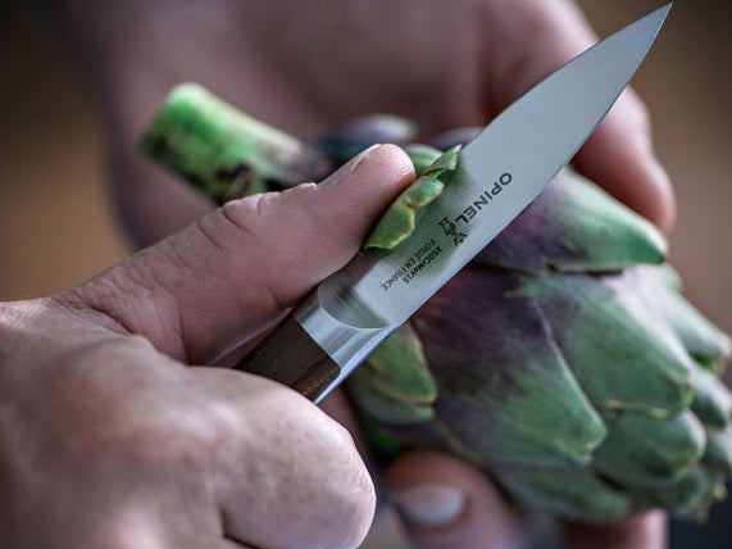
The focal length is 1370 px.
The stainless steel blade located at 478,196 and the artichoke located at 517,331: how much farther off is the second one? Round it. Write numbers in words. four centimetres
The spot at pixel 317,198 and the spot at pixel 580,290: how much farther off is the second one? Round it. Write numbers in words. four centimetres
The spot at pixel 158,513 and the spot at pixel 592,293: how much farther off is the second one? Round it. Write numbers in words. six centimetres
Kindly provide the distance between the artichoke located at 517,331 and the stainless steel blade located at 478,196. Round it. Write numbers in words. five centimetres
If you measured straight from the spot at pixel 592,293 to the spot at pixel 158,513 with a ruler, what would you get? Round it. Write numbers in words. eleven centimetres
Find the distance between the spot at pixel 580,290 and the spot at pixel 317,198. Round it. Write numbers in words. seven centimetres
